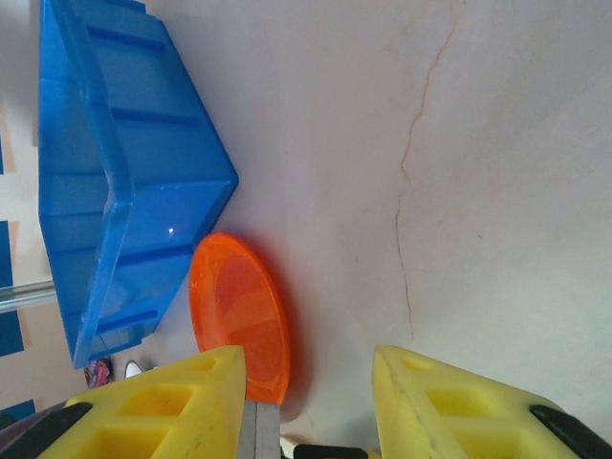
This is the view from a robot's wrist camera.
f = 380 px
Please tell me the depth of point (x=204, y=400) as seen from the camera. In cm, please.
6 centimeters
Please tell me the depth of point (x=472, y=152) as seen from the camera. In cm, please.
16 centimeters
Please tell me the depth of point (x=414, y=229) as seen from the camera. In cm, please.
18 centimeters
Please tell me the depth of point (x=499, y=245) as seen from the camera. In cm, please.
15 centimeters
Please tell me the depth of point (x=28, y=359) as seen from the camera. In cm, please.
80 centimeters
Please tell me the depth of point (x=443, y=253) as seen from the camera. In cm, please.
17 centimeters
